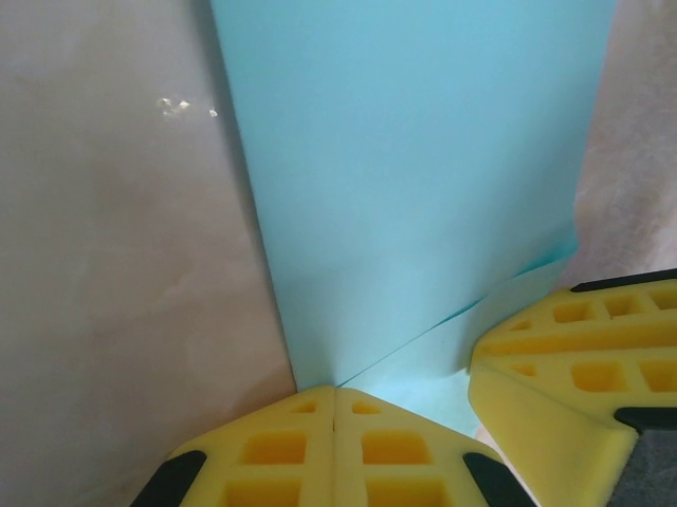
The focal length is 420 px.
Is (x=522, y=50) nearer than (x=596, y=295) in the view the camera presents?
Yes

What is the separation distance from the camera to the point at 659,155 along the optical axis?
14.2 centimetres

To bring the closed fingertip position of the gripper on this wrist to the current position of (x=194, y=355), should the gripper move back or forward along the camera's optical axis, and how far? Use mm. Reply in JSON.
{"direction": "back", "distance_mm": 21}

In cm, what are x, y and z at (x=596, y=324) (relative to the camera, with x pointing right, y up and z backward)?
(6.4, -1.6, -10.0)

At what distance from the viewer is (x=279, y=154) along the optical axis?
6.9cm

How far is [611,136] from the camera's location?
121mm

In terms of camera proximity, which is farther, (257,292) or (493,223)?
(493,223)

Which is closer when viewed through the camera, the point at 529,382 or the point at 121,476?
the point at 121,476

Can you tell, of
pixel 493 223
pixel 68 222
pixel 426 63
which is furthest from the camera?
pixel 493 223

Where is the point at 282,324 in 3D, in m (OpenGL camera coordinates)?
(-0.009, -0.013, -0.081)

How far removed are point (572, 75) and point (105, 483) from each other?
0.134 meters

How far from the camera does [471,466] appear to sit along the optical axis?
2.37 inches

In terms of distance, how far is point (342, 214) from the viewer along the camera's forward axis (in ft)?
0.261

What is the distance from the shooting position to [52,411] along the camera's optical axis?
2.48 inches

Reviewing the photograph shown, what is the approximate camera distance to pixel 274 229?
7.3 cm

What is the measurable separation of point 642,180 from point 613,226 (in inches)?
0.76

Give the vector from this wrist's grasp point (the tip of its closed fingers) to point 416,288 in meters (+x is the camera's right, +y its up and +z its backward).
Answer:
(0.019, 0.027, -0.004)

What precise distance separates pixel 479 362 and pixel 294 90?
84 mm

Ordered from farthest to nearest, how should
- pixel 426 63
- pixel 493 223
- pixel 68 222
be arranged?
1. pixel 493 223
2. pixel 426 63
3. pixel 68 222

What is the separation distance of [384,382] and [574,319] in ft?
0.185

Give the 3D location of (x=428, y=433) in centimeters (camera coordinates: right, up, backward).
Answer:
(1.6, -3.0, -7.0)

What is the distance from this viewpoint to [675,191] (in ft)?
0.522

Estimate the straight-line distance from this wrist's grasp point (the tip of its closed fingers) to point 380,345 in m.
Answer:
0.018

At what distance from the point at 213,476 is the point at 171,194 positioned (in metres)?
0.041

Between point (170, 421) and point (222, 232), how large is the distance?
0.036 meters

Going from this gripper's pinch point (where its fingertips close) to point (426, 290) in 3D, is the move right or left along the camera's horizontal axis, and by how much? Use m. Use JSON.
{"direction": "right", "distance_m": 0.022}

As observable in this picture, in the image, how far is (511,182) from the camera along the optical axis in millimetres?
103
